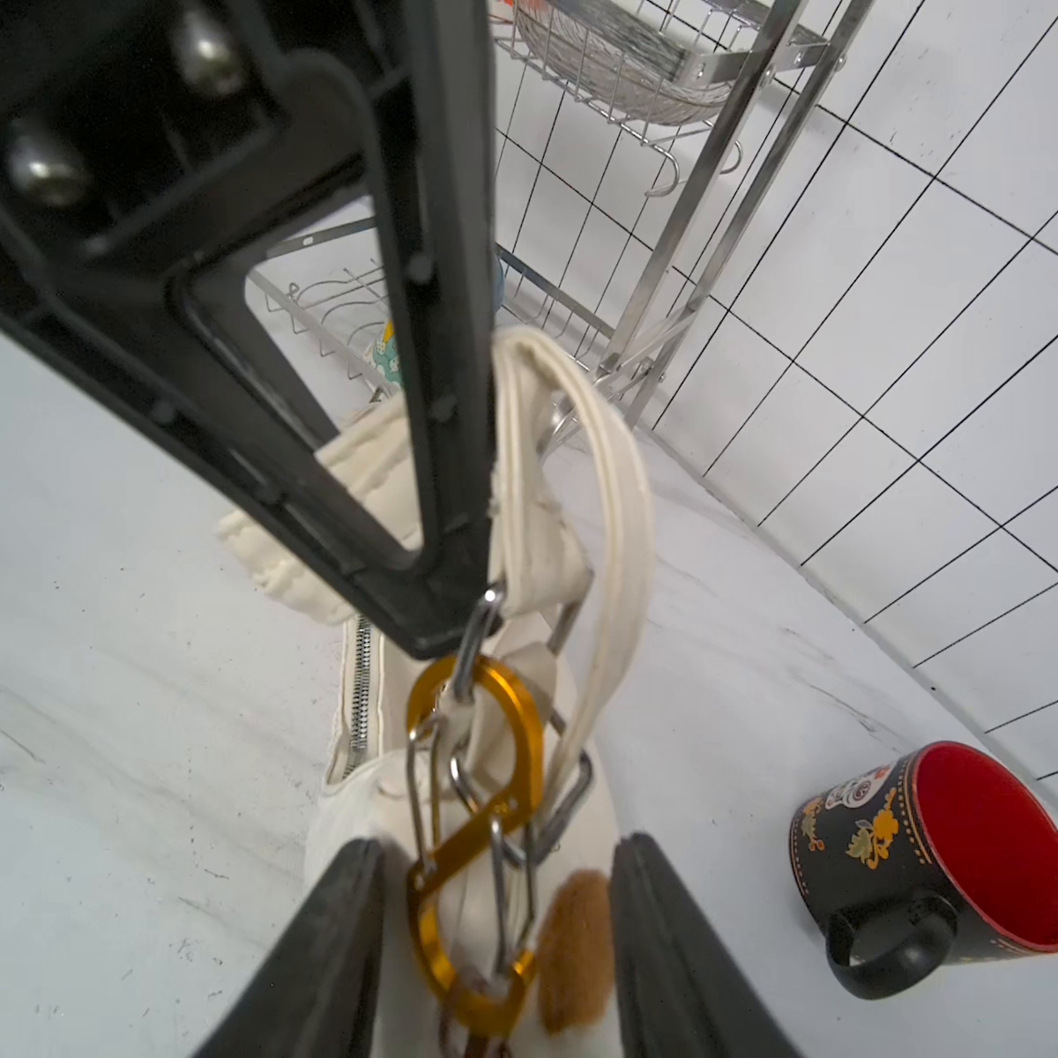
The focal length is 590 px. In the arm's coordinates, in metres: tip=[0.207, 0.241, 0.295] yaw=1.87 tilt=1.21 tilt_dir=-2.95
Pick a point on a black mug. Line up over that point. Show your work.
Black mug: pixel (936, 875)
Spot straight below the gripper: (501, 867)
Gap right in the image ≈ 0.293 m
Gap up in the image ≈ 0.058 m
Image right, in the arm's axes = (cos(yaw), sin(yaw)) = (cos(1.87), sin(1.87)) = (-0.295, 0.956)
Image up, in the arm's axes = (-sin(yaw), cos(yaw)) = (-0.956, -0.295)
Move = gap right * image right + gap up * image up = 0.293 * (-0.295, 0.956) + 0.058 * (-0.956, -0.295) = (-0.142, 0.263) m
Goal = tip + move = (0.207, 0.241) + (-0.142, 0.263) = (0.065, 0.504) m
Length of the move = sqrt((-0.142)^2 + 0.263^2) = 0.299 m
Lined up before the move (within 0.02 m)? 0.299 >= 0.02, so no
